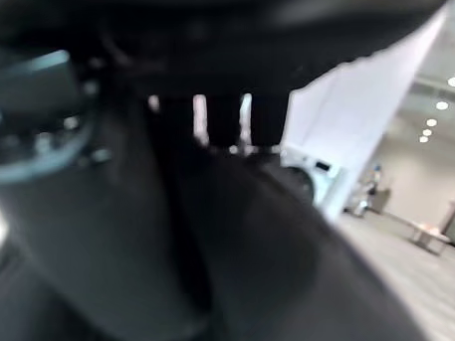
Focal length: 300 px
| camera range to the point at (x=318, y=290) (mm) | 69 |
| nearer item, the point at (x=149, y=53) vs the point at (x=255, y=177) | point at (x=149, y=53) |
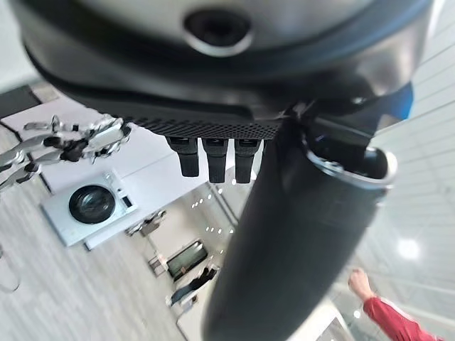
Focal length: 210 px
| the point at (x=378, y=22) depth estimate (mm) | 45 |
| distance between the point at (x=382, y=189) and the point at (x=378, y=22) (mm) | 43 |
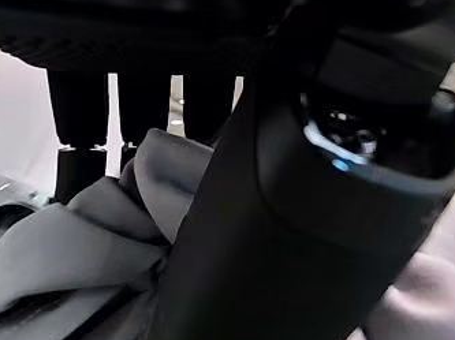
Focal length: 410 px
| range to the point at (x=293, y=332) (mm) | 76 |
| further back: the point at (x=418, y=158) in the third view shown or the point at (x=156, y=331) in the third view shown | point at (x=156, y=331) in the third view shown |
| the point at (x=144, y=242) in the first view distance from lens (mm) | 70 |
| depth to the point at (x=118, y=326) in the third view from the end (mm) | 78 |
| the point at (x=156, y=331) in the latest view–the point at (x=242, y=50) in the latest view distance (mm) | 59 |
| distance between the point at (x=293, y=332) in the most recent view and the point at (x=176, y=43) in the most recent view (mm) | 55 |
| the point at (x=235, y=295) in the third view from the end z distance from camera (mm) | 69 |
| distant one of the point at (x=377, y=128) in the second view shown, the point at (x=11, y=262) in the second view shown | point at (x=11, y=262) in the second view shown |
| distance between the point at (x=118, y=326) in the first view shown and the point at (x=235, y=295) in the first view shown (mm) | 33 |
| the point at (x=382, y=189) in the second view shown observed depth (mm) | 65 |
